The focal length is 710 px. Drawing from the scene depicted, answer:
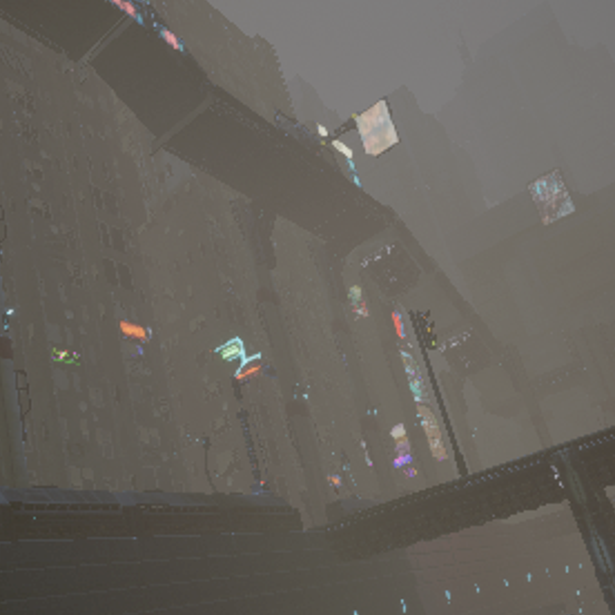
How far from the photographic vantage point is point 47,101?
5393 cm

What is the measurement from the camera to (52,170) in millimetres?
50400

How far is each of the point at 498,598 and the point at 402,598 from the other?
51.0 ft

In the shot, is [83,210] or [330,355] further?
[330,355]

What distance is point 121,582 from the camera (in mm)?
24309

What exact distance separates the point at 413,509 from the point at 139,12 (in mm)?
30155

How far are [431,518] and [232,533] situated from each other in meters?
9.88

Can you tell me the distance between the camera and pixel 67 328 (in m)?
42.4

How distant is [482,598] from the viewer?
50.6 meters

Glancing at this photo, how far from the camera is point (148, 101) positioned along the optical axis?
45.6m

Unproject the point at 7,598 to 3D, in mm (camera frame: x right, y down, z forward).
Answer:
(-9459, 9125, 20608)

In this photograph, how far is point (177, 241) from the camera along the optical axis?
205 ft

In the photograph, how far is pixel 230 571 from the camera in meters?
29.4

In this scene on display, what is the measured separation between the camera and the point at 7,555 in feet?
69.2

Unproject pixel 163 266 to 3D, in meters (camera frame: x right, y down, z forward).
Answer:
(-13.65, -3.59, 66.91)

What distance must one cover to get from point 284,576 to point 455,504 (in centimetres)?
883

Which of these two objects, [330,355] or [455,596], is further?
[330,355]

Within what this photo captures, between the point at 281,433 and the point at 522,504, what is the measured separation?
96.3ft

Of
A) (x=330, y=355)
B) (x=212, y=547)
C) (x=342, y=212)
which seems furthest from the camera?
(x=330, y=355)

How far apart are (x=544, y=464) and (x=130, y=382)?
25.4m

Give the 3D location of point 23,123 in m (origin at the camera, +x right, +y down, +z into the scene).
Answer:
(-18.98, -11.93, 47.98)

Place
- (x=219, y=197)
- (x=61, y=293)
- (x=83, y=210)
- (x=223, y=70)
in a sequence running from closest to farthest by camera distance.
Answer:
(x=61, y=293) < (x=83, y=210) < (x=219, y=197) < (x=223, y=70)
